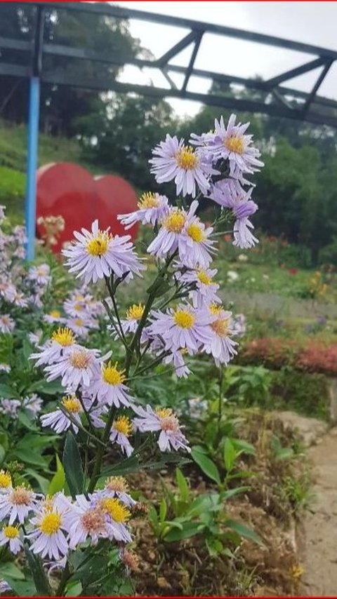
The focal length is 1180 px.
<question>How long is the purple aster flower at x=102, y=255 at its longest point? Tell me briefly.</question>
<answer>4.1 centimeters end to end.</answer>
<question>Let me know the depth of the green leaf at x=73, y=466. Tell me briefly.</question>
<answer>Roughly 60.5 centimeters.</answer>
<question>Give me the depth of the purple aster flower at x=102, y=255. Tell me briefly.</question>
<answer>Depth: 57.3 centimeters.</answer>
